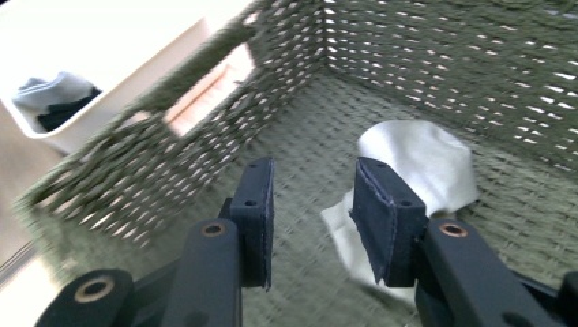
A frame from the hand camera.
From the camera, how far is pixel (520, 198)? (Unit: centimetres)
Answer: 21.1 cm
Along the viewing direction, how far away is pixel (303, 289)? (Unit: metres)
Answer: 0.209 m
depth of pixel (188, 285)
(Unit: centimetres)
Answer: 5.5 cm
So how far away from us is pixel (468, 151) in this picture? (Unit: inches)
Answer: 8.7 in
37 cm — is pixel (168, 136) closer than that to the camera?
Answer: yep
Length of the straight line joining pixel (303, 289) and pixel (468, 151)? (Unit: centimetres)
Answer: 16.0 cm
